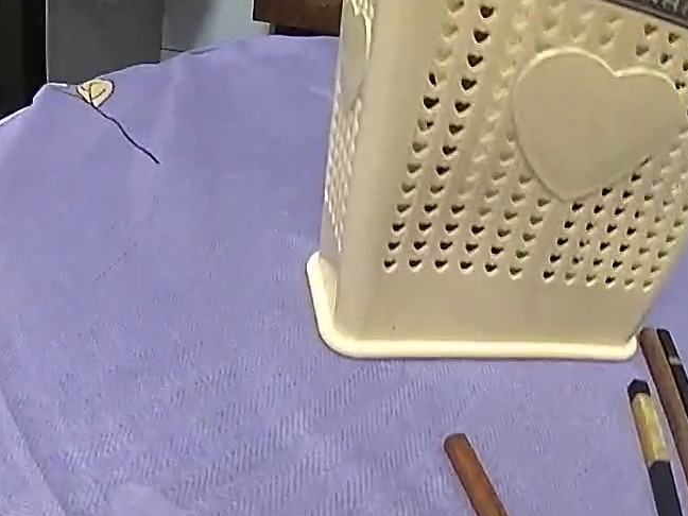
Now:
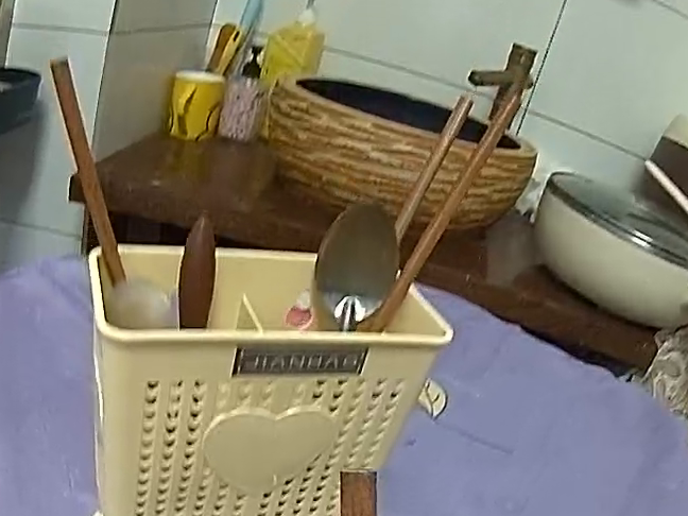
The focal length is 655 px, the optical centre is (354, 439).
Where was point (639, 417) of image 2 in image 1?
out of view
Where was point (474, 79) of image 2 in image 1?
out of view
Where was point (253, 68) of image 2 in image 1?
out of view
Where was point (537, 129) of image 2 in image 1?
out of view
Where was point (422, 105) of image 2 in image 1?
out of view
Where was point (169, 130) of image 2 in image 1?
out of view
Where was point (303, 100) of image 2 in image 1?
out of view
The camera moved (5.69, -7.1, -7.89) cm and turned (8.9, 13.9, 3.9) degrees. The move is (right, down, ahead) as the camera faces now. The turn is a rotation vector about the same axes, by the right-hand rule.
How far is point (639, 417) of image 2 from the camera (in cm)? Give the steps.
In image 1: out of view, so can't triangulate
Estimated depth ≈ 56.6 cm
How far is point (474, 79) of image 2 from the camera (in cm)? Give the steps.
In image 1: out of view, so can't triangulate
Estimated depth ≈ 89.1 cm
